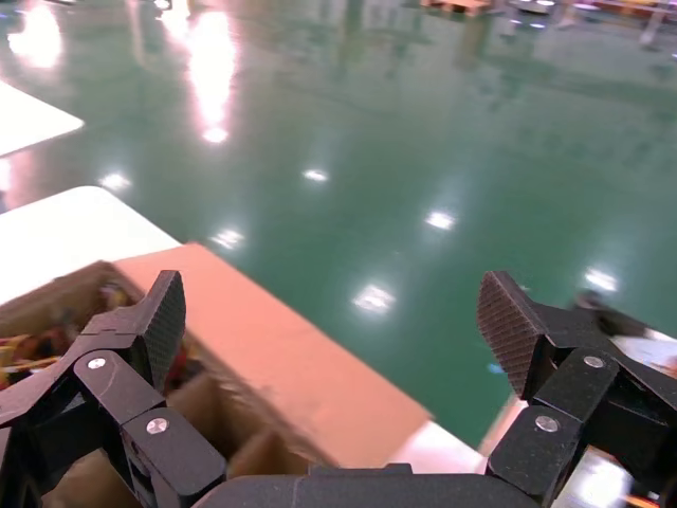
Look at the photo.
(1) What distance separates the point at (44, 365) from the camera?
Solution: 0.398 meters from the camera.
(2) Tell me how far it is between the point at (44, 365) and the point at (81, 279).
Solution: approx 0.120 meters
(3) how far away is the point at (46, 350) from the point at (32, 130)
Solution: I get 1.093 meters.
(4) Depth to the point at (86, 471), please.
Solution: 0.353 meters, roughly.
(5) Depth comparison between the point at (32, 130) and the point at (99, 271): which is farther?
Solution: The point at (32, 130) lies farther out.
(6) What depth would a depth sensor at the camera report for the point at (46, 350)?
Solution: Roughly 0.433 meters from the viewpoint.
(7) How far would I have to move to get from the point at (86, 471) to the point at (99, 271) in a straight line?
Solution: 0.228 meters or so.
